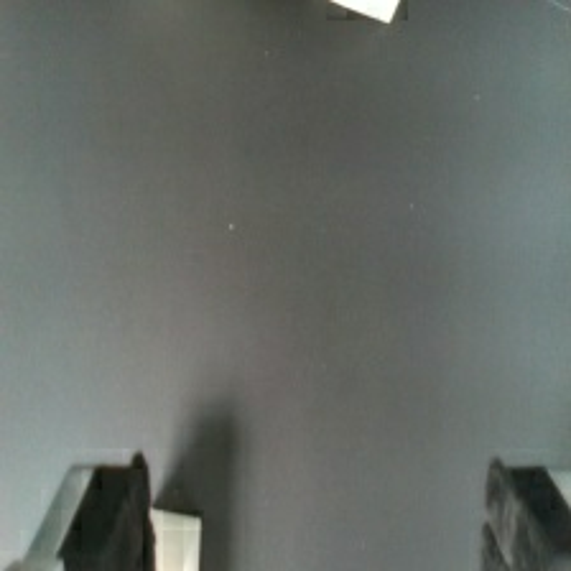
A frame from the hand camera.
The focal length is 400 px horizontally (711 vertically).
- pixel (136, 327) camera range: 158 millimetres
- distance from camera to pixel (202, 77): 151 millimetres
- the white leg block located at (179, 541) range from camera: 150 millimetres
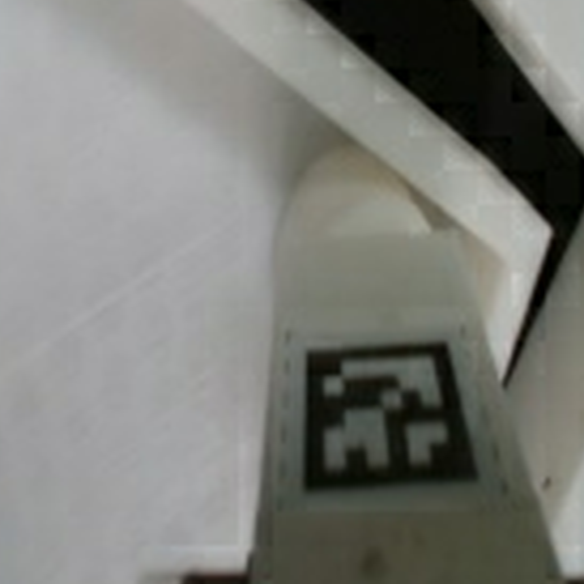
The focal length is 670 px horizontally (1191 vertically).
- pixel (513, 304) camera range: 127 millimetres
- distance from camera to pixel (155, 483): 158 millimetres
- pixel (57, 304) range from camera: 146 millimetres
